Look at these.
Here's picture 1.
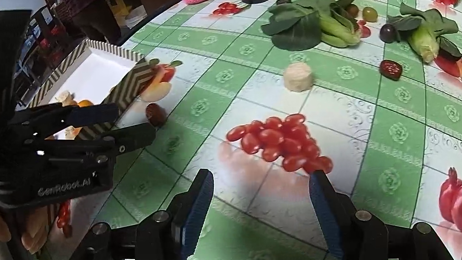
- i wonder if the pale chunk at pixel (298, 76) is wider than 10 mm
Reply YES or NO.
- YES
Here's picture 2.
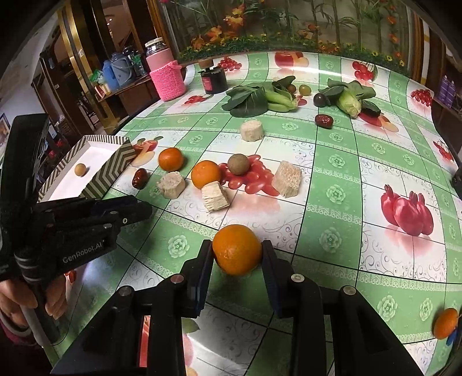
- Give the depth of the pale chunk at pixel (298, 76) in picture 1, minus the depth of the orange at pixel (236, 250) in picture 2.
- 102 mm
